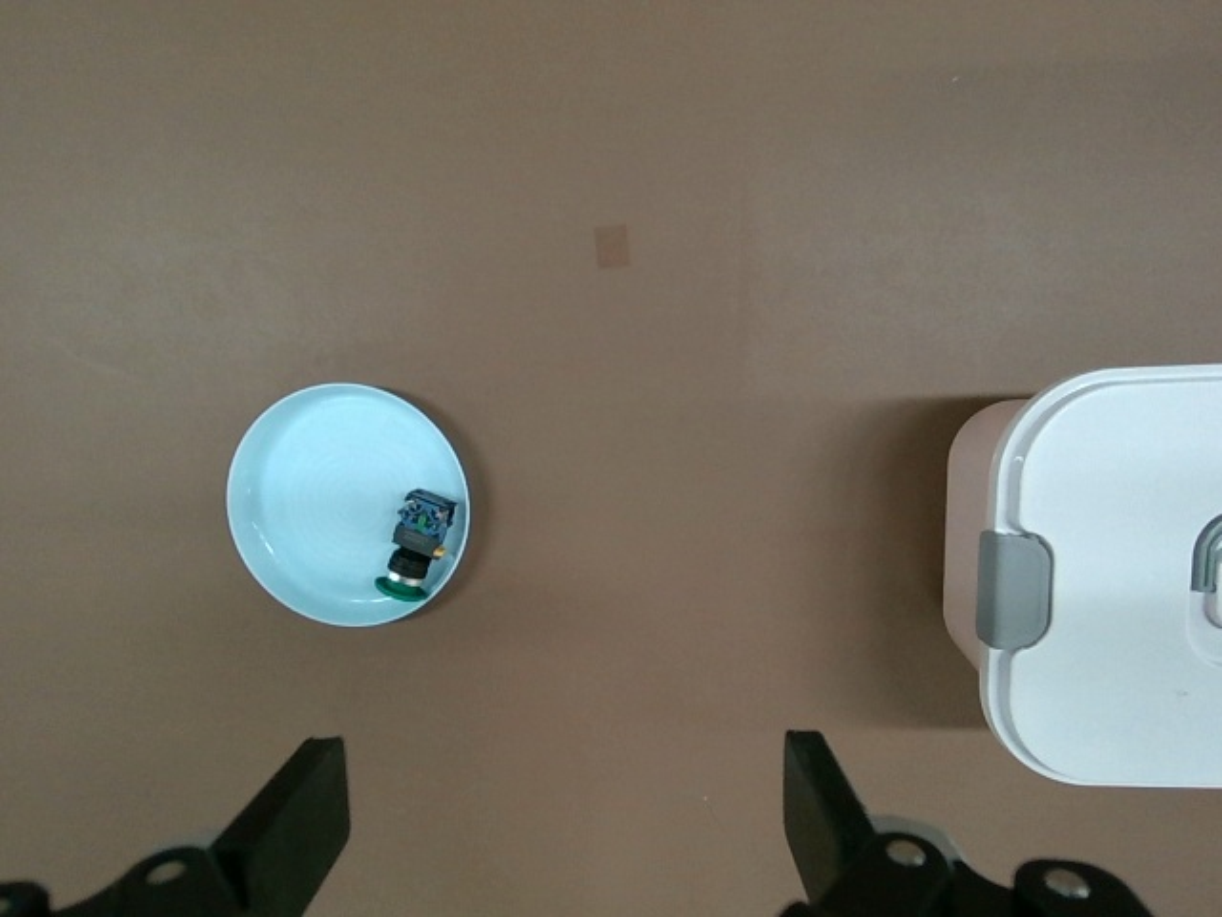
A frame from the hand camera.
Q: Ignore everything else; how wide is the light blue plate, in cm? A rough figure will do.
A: approximately 19 centimeters
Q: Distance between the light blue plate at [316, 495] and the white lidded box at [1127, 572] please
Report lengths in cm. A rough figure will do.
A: approximately 54 centimeters
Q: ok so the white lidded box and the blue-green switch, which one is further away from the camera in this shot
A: the blue-green switch
